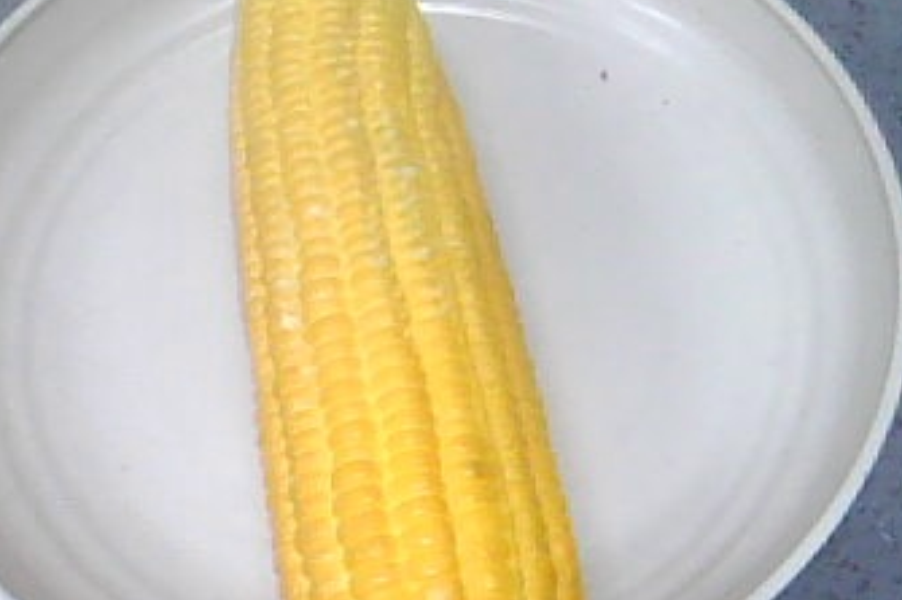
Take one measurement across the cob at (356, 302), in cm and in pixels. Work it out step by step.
True size ≈ 4.6 cm
Edges: (247, 323), (507, 275)
Size in pixels = sqrt((507 - 247)^2 + (323 - 275)^2) = 264 px
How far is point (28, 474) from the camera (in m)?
0.250
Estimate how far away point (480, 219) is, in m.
0.241
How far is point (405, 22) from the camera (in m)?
0.258
